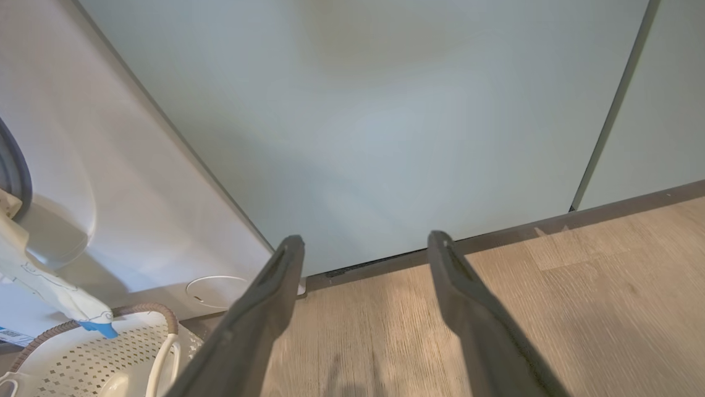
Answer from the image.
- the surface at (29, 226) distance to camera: 35.7 centimetres.
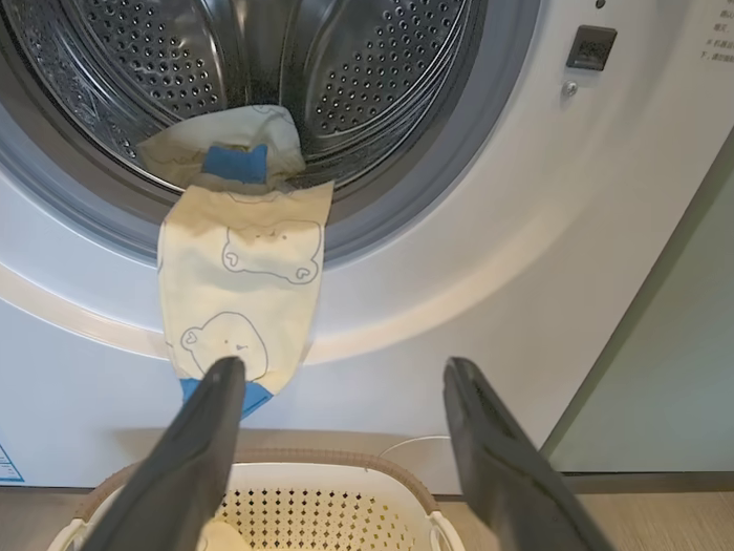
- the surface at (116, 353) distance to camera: 38.6 centimetres.
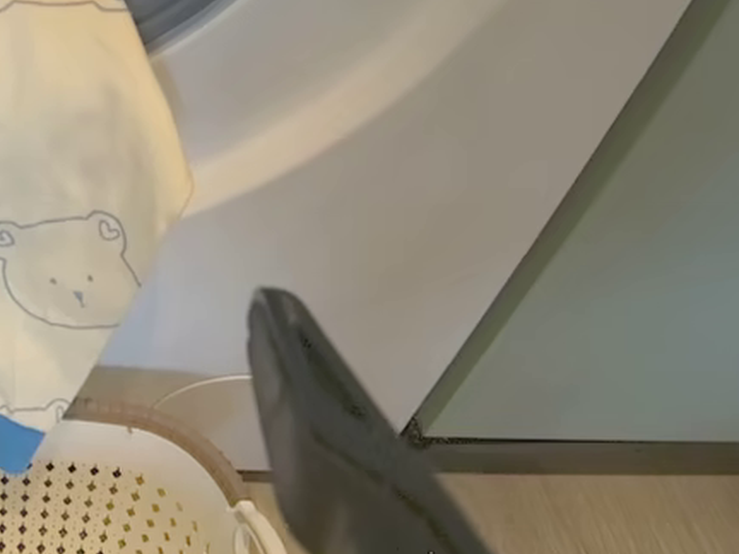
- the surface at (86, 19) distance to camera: 28.3 centimetres.
